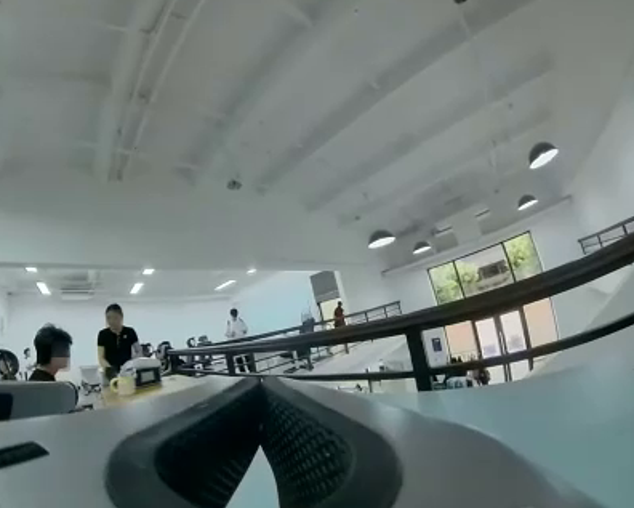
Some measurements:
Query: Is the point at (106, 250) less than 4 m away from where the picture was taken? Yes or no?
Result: Yes
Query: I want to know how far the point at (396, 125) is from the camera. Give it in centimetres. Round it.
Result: 377 cm
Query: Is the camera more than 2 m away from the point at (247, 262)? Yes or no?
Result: Yes
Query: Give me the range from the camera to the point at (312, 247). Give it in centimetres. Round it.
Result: 556 cm
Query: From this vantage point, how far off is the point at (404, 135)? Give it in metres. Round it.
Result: 4.04 m
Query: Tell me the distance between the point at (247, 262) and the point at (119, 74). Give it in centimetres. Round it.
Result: 340 cm
